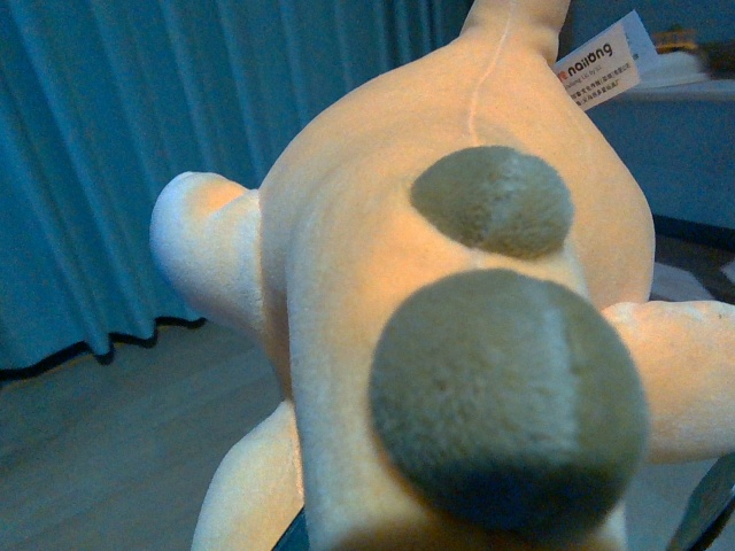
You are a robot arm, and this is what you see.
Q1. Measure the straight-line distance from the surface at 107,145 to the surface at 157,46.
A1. Just about 9.0 in.

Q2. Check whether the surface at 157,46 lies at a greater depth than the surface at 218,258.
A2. Yes

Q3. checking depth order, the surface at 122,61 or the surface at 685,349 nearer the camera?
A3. The surface at 685,349 is in front.

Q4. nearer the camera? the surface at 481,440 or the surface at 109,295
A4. Pretty sure it's the surface at 481,440.

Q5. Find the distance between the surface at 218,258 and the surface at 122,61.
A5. I get 39.0 in.

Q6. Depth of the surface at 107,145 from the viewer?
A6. Maybe 37.2 in.

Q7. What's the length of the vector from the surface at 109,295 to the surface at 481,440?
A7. Roughly 46.9 in in a straight line.

